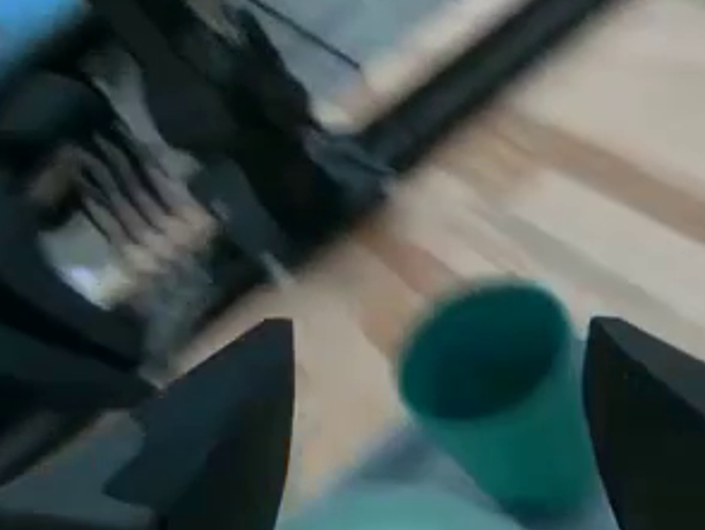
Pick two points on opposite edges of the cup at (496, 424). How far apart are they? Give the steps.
Actual span ~ 10.1 cm
Opposite edges: (476, 287), (510, 510)
Span in the image = sqrt((510 - 476)**2 + (510 - 287)**2) = 226 px
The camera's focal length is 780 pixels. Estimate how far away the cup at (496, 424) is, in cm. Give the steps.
Distance = focal length * actual span / span in the image = 780 * 10.1 / 226 = 34.9 cm
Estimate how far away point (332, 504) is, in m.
0.38
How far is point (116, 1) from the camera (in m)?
0.47
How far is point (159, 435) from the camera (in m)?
0.07
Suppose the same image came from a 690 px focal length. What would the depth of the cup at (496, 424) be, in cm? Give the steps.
Distance = focal length * actual span / span in the image = 690 * 10.1 / 226 = 30.8 cm
